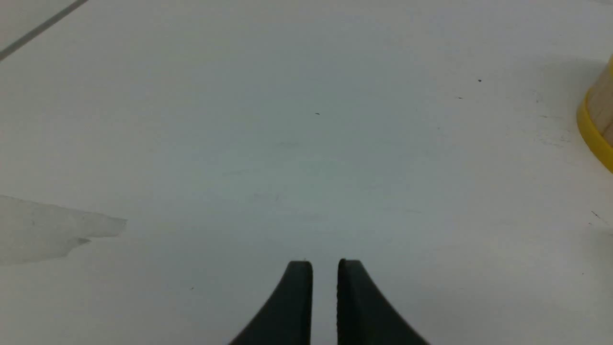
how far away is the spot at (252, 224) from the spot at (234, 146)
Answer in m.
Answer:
It comes to 0.077m.
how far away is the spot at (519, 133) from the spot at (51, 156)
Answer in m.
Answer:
It comes to 0.369m.
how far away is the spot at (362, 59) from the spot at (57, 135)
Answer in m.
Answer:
It comes to 0.286m.
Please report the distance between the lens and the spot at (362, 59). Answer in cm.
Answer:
44.5cm from the camera.
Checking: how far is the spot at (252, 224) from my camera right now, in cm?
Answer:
It's roughly 27.3cm from the lens.
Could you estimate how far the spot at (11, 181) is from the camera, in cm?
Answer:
That's 27.7cm.
